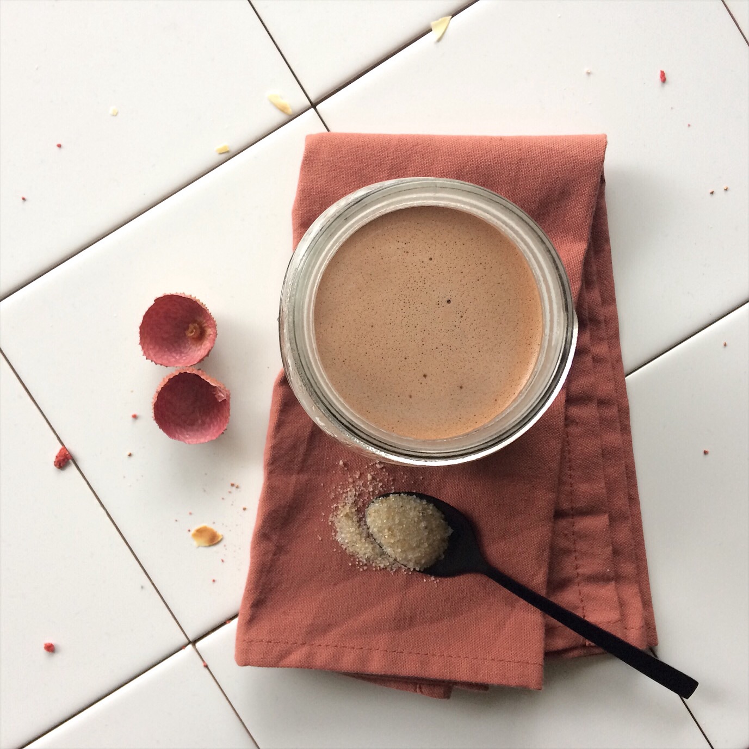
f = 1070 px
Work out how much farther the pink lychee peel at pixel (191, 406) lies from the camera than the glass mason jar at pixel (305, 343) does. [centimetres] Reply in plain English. The gap is 6.0 cm.
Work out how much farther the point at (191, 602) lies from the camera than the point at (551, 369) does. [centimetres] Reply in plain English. The gap is 5.9 cm.
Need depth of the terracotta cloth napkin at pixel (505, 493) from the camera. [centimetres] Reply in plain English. It's 40.6 cm away.
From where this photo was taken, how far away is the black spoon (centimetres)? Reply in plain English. About 40.5 cm from the camera.
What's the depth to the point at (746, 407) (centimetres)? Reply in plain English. I'd say 43.0 cm.
